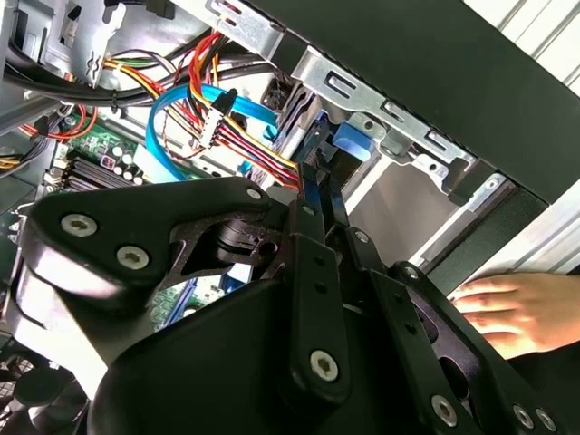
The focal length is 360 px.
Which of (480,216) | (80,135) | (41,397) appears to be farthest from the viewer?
(41,397)

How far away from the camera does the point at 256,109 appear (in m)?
0.193

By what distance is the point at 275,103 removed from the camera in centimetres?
25.8

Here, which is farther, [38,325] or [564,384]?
[564,384]

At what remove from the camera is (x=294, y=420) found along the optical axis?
61 mm

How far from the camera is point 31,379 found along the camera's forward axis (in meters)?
0.322

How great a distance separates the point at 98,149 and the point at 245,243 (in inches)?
9.84

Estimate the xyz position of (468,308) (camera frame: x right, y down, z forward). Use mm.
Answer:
(198, 103, 393)

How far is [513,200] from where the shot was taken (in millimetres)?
149

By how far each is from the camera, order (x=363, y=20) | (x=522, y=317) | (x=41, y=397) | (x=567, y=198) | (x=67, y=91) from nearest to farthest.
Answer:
(x=363, y=20), (x=67, y=91), (x=41, y=397), (x=567, y=198), (x=522, y=317)

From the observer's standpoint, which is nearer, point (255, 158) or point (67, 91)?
point (255, 158)

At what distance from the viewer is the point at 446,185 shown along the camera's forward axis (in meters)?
0.158

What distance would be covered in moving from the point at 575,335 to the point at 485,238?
33.0cm

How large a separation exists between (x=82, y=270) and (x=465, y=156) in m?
0.139

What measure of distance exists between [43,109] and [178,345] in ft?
0.829

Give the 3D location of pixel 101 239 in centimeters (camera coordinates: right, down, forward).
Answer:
(-3.7, 0.5, 7.0)

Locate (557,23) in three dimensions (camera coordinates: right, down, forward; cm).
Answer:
(20.4, -14.6, 27.0)

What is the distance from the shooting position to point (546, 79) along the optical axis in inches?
4.89

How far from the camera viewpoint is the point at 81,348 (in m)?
0.066

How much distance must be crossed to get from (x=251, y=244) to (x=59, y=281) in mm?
55

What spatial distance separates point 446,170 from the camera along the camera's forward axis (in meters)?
0.158

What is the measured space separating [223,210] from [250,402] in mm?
52
